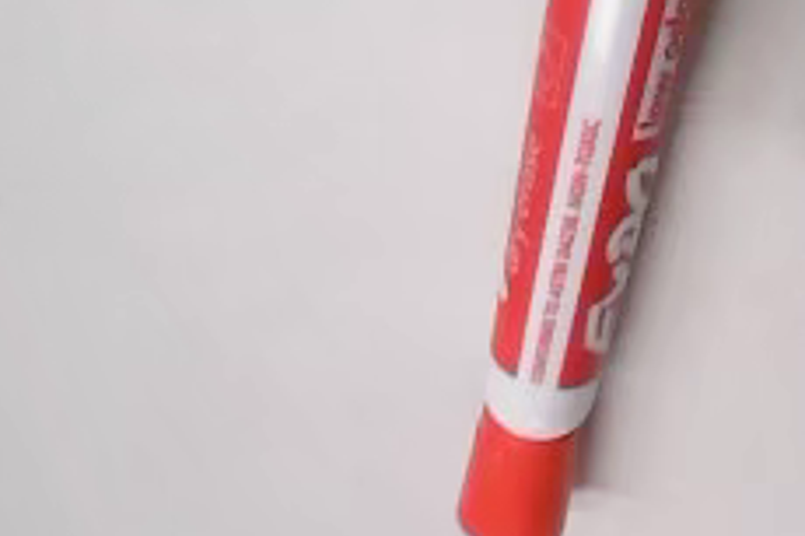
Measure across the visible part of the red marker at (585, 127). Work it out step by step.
Physical size ≈ 1.7 cm
Opposite edges: (531, 116), (664, 144)
Apparent size = sqrt((664 - 531)^2 + (144 - 116)^2) = 136 px
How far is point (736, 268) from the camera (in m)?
0.176
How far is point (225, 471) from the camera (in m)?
0.224
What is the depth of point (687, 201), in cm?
17.2
